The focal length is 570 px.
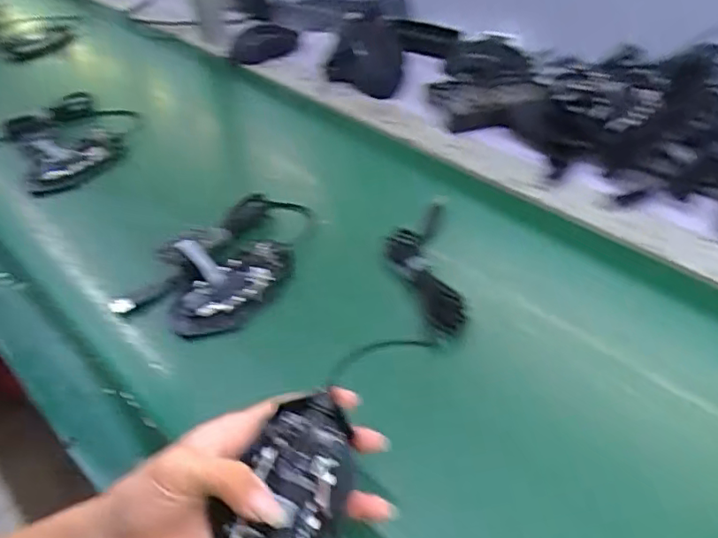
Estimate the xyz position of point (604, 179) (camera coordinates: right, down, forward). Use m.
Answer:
(0.244, -0.089, 0.575)

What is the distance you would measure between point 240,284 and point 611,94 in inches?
16.77

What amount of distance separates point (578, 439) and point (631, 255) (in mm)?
171

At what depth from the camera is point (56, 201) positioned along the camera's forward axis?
1.995 ft

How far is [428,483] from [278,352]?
15.9 cm

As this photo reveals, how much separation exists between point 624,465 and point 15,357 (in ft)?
1.579

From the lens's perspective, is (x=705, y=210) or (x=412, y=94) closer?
(x=705, y=210)

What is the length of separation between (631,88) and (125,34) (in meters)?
0.770

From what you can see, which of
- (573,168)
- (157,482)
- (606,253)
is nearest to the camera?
(157,482)

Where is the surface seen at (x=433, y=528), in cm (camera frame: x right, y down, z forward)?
(6.0, 20.9, 46.1)

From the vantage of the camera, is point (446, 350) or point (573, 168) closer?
point (446, 350)

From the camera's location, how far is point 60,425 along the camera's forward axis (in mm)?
401

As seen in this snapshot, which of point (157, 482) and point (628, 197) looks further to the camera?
point (628, 197)

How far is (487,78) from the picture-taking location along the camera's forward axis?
73.1 centimetres

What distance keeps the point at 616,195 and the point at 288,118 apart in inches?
16.98

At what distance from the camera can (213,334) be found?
456 millimetres

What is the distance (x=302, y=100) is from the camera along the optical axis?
0.729 meters

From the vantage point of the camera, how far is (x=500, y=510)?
452 millimetres

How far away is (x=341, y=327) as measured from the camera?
1.535 ft

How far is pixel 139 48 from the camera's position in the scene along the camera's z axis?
0.923 metres

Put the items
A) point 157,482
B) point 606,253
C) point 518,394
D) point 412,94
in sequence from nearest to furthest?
point 157,482 < point 518,394 < point 606,253 < point 412,94

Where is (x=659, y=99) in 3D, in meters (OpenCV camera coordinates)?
(0.308, -0.174, 0.594)

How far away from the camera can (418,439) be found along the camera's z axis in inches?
17.70
